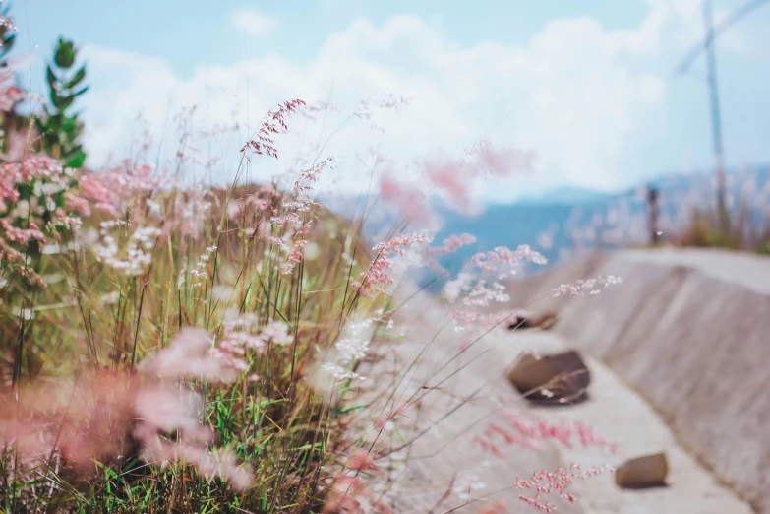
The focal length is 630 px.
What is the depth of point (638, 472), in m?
2.850
